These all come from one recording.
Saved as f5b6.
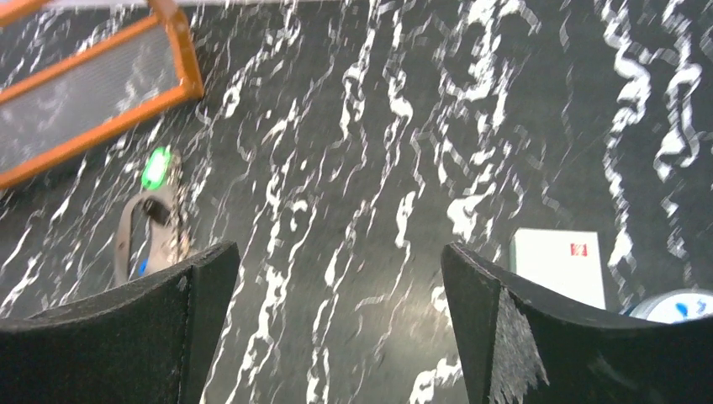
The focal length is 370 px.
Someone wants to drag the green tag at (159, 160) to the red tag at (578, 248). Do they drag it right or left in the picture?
Right
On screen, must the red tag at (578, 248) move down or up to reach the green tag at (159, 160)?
Up
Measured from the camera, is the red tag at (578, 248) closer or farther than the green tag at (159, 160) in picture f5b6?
Closer
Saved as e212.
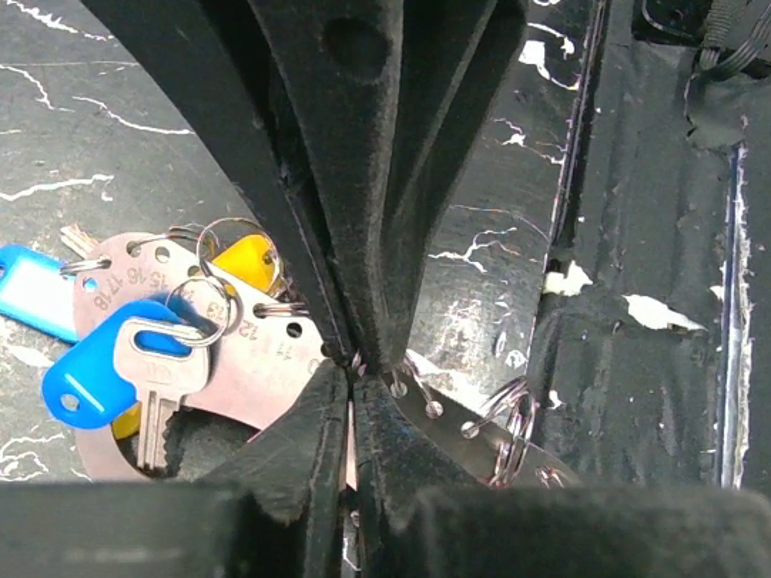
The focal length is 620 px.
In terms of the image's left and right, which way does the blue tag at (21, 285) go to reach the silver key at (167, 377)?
Right
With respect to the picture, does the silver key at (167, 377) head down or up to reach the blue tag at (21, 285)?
Up
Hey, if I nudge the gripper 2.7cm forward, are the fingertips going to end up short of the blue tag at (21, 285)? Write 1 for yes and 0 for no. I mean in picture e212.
1
